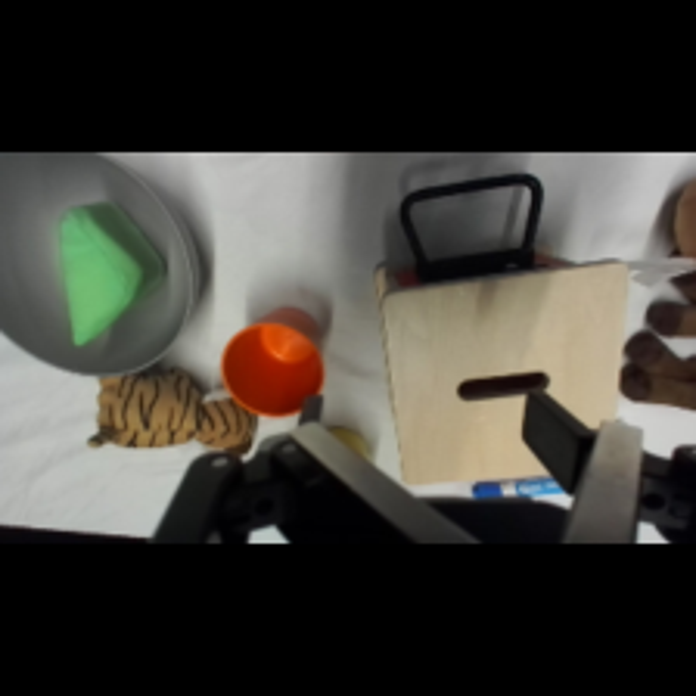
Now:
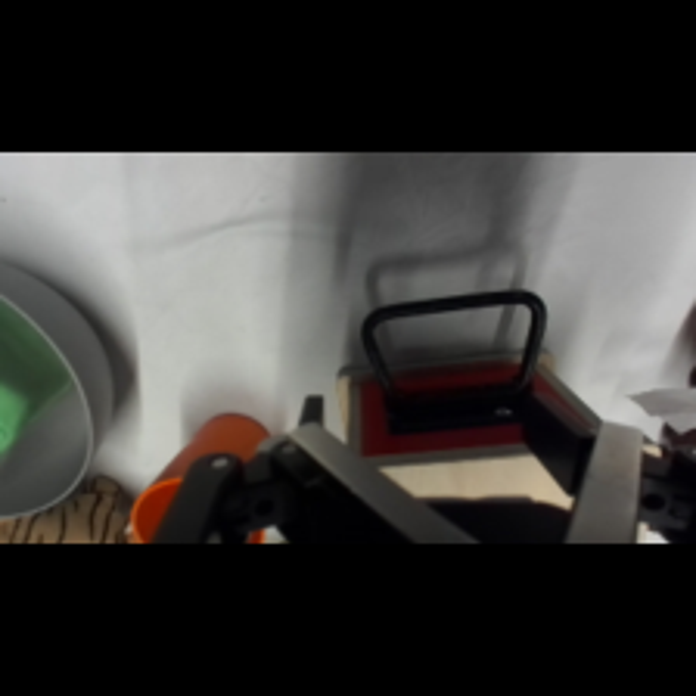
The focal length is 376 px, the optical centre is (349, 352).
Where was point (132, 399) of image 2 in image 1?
[207, 294]
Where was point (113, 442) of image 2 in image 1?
[188, 335]
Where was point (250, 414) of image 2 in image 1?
[302, 308]
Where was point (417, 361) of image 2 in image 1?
[440, 257]
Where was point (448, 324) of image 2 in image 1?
[465, 223]
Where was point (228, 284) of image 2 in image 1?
[290, 190]
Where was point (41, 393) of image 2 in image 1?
[149, 270]
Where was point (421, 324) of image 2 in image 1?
[443, 223]
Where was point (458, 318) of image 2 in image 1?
[473, 217]
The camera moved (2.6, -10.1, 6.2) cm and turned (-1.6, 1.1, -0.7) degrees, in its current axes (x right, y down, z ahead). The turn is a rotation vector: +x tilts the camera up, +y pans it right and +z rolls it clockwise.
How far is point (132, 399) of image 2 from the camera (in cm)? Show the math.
Match in image 1: (207, 294)
Lens distortion: small
Corrected for the turn = (207, 294) rotated by (1.6, -1.1, 0.7) degrees = (199, 281)
Shift in y = 281 - 399 = -118 px
Pixels from centre = 281 - 352 = -71 px
Depth = (focal length × move down - pixels from centre × move ahead) / shift = (376 × (-10.1) - (-71) × 6.2) / (-118) = (-3797.6 - (-440.2)) / (-118) = -3357.4 / (-118) = 28.5 cm
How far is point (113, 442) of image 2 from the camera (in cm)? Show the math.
Match in image 1: (188, 335)
Lens distortion: small
Corrected for the turn = (188, 335) rotated by (1.6, -1.1, 0.7) degrees = (179, 322)
Shift in y = 322 - 442 = -120 px
Pixels from centre = 322 - 352 = -30 px
Depth = (focal length × move down - pixels from centre × move ahead) / shift = (376 × (-10.1) - (-30) × 6.2) / (-120) = (-3797.6 - (-186)) / (-120) = -3611.6 / (-120) = 30.1 cm
